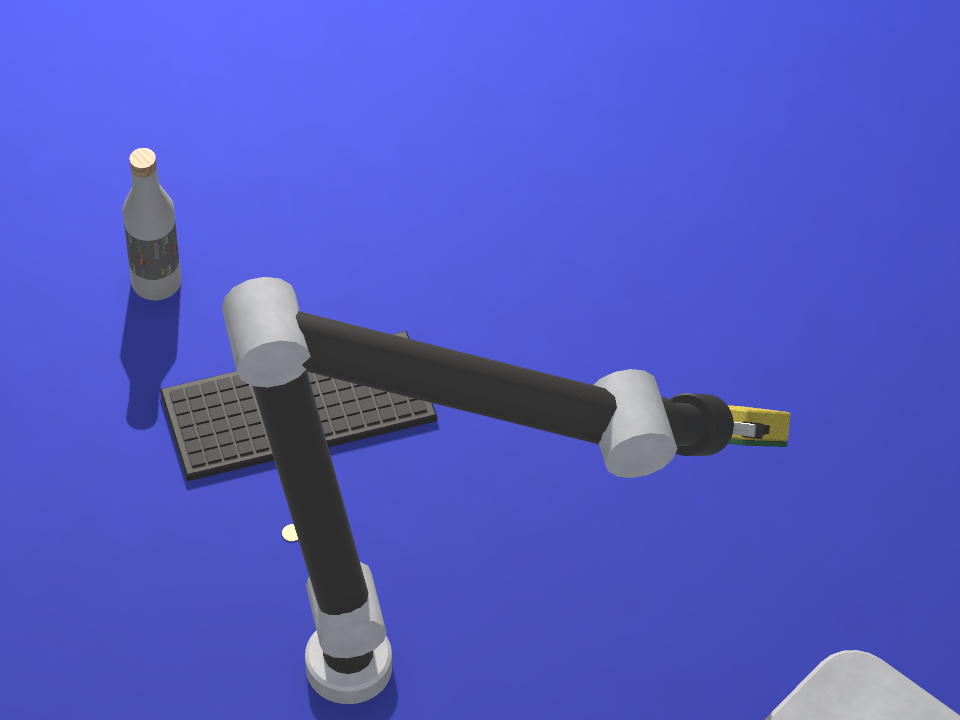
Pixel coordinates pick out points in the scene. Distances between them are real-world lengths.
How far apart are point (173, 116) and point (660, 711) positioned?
1.037m

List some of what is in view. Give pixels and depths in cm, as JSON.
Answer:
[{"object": "bottle", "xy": [150, 231], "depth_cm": 434.2}]

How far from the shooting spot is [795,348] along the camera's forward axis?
4.407 m

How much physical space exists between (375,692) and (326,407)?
391 millimetres

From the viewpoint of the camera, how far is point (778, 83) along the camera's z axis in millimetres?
4653

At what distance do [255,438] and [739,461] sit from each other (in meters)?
0.562

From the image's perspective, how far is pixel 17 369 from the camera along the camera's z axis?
438.7 centimetres

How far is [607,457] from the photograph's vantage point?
11.911 ft

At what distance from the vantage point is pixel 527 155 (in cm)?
458.3

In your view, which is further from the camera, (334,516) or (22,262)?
(22,262)

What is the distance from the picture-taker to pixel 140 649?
4.156 m

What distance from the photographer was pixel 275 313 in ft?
11.759

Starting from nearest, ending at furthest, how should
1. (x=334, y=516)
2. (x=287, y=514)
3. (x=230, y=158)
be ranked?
(x=334, y=516) → (x=287, y=514) → (x=230, y=158)

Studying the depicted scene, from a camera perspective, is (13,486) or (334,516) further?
(13,486)

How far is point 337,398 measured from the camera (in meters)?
4.341

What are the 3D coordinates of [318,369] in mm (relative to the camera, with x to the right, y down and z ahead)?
(-157, 9, 3606)

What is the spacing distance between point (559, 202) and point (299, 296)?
345 millimetres

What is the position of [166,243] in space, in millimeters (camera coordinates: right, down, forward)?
(-369, -137, 4372)
